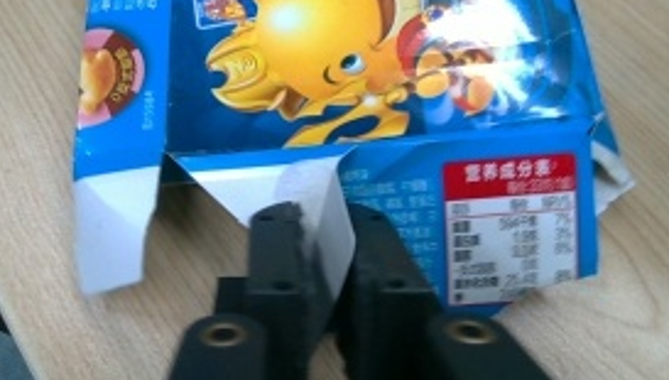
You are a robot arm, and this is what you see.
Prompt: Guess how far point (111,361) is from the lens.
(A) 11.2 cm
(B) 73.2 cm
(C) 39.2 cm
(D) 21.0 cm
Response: A

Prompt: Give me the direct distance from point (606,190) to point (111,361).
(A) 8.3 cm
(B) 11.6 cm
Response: B

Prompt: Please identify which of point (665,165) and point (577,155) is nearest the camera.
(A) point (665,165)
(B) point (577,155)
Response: B

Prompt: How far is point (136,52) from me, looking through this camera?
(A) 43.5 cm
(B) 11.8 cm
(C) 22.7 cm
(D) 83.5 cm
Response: B

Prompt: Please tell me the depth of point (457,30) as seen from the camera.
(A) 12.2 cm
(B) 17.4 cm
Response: A

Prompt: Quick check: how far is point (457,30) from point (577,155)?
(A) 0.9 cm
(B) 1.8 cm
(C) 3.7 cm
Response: C

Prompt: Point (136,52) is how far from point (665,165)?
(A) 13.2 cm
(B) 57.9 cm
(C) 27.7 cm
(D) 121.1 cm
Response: A

